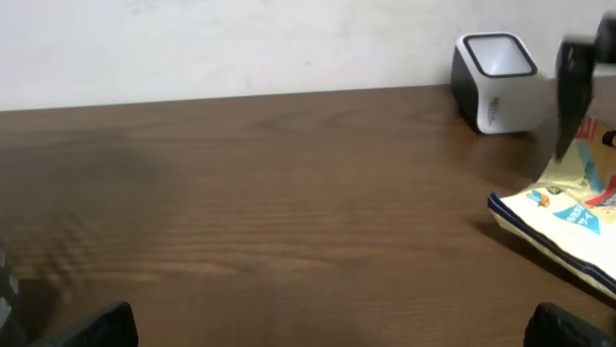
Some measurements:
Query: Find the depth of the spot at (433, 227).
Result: 0.344 m.
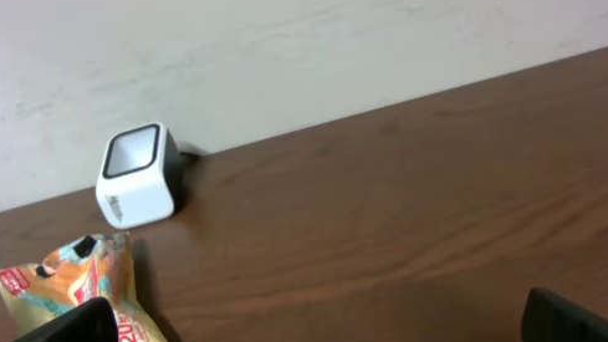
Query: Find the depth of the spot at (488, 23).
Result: 0.550 m.
